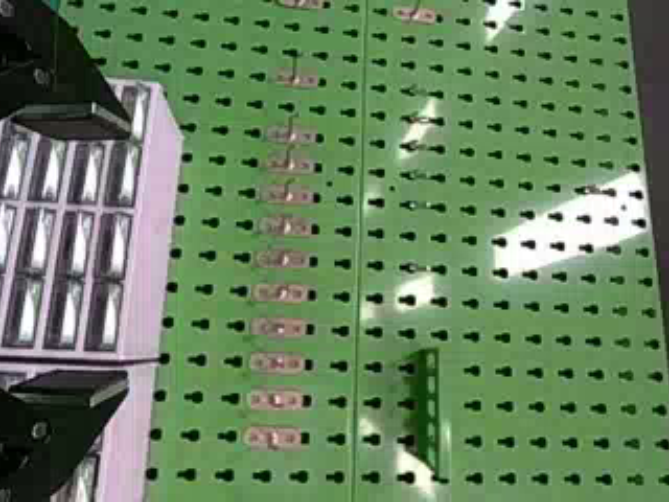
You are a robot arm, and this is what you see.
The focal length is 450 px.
depth reading for the surface at (251,298) = 650 mm
camera distance difference the surface at (567,103) vs the surface at (391,335) = 123 mm
the surface at (136,118) depth from viewpoint = 524 mm
the surface at (494,475) depth = 638 mm
